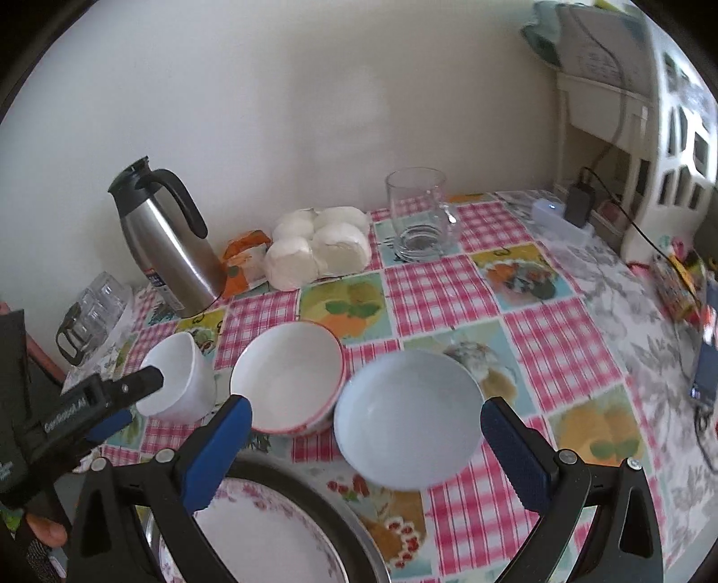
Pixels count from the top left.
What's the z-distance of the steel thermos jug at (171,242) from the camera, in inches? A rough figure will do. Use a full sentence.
The steel thermos jug at (171,242) lies at roughly 13 inches from the camera.
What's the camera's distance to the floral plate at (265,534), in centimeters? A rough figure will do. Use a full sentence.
From the lens, the floral plate at (265,534) is about 16 centimeters away.
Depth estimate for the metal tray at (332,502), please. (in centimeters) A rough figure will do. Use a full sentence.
Relative to the camera, the metal tray at (332,502) sits at a depth of 15 centimeters.
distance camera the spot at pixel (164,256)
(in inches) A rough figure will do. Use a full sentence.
The z-distance from the camera to the spot at pixel (164,256) is 13 inches.
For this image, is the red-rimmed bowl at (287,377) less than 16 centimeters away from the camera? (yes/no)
No.
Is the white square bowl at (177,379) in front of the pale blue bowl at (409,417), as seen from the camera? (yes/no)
No.
